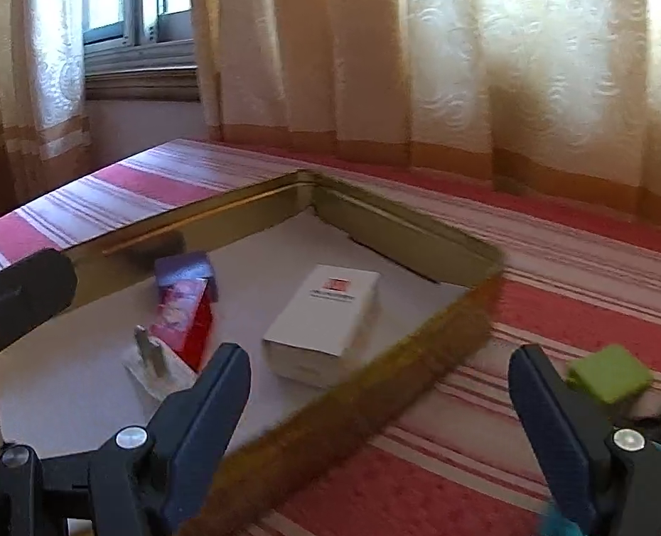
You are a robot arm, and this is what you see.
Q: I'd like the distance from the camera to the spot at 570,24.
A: 30.7 cm.
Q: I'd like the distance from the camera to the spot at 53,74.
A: 71.0 cm.
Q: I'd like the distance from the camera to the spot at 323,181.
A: 34.5 cm.
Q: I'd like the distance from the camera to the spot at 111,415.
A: 19.9 cm.
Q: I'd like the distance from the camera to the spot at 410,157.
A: 47.2 cm.
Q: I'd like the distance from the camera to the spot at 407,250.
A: 30.0 cm.
